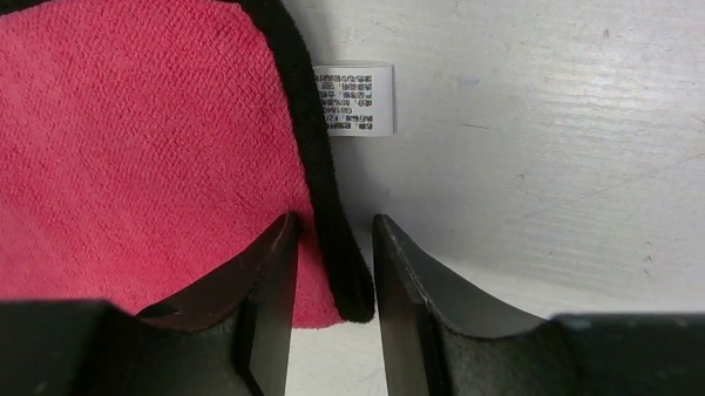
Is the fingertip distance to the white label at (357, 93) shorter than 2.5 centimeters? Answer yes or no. No.
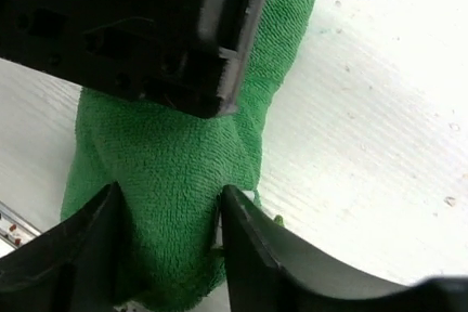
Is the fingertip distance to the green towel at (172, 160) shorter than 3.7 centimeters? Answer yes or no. Yes.
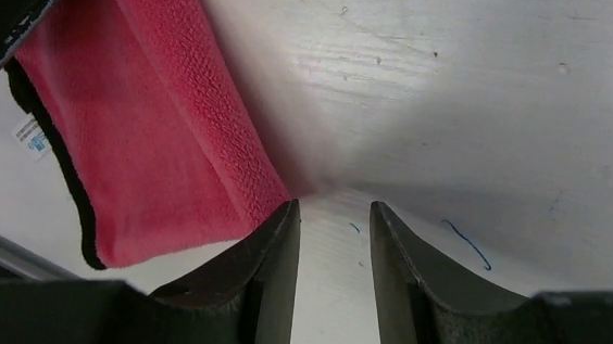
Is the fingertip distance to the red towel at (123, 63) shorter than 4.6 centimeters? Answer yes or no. No.
